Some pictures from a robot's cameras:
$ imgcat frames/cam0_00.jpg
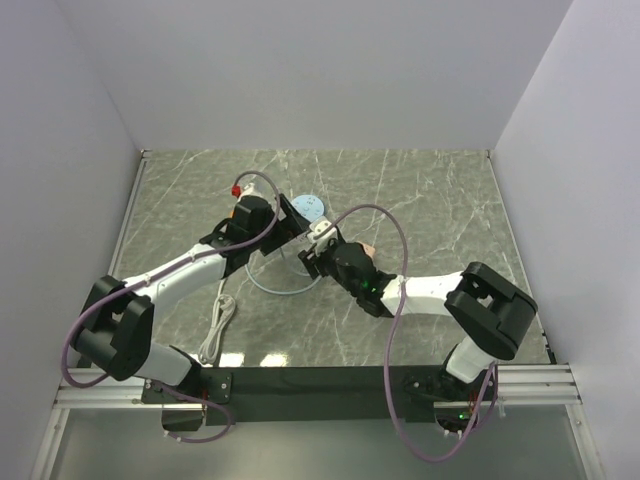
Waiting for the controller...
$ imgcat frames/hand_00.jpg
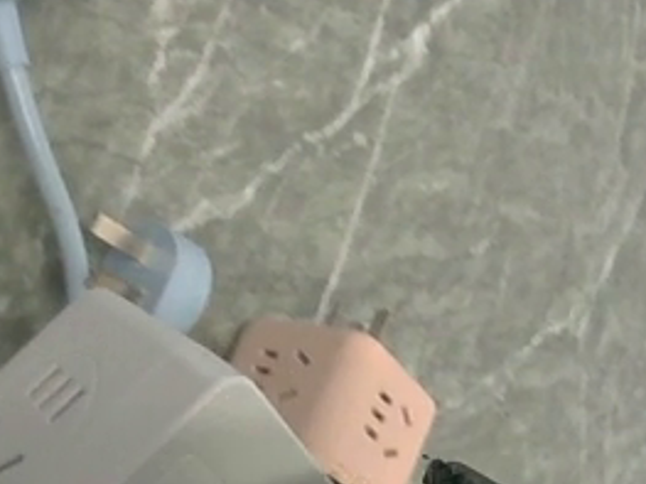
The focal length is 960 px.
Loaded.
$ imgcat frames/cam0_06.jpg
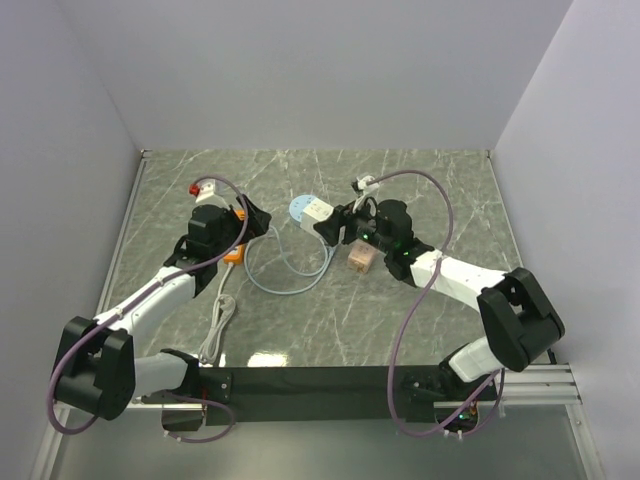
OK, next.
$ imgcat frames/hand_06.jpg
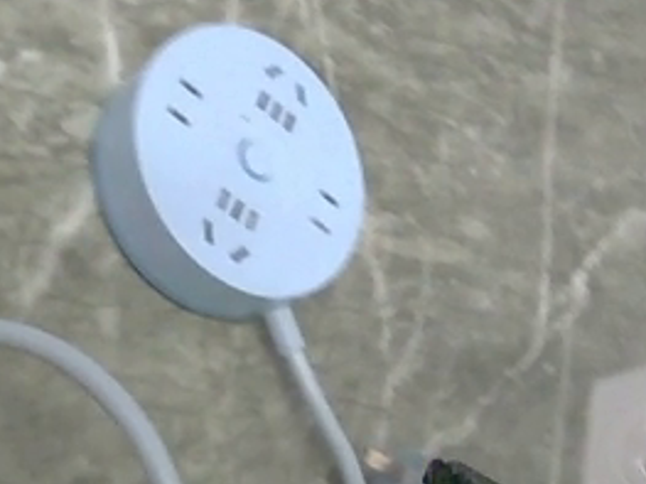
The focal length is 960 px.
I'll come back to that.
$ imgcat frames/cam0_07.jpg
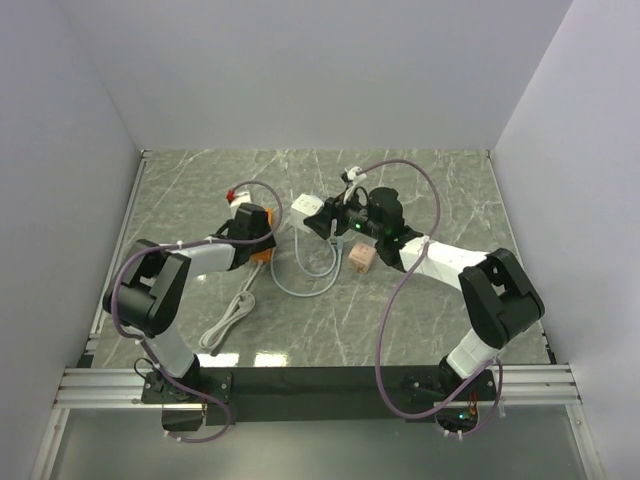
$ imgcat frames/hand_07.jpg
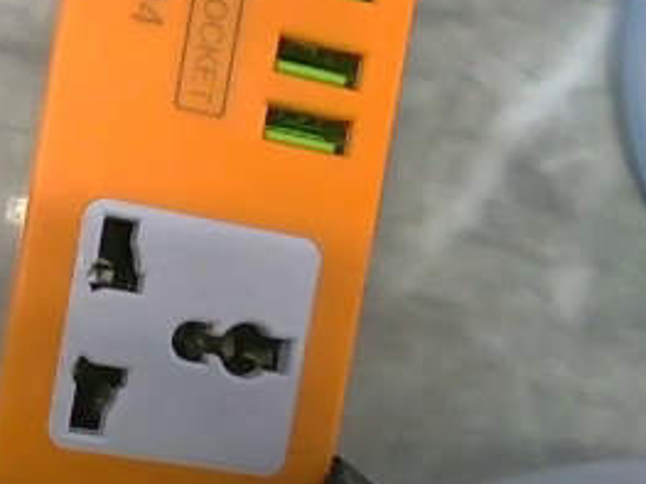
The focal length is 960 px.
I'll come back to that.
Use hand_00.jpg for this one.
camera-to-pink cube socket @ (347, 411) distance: 30 cm
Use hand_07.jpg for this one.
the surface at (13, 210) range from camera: 15 cm
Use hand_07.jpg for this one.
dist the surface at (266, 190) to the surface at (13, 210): 5 cm
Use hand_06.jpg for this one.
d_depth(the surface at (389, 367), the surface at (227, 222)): 7 cm
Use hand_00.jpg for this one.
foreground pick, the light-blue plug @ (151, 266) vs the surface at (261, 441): the surface at (261, 441)
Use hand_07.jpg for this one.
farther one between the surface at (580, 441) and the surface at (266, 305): the surface at (580, 441)
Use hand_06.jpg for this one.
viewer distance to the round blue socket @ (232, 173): 33 cm
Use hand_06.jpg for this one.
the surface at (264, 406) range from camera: 35 cm
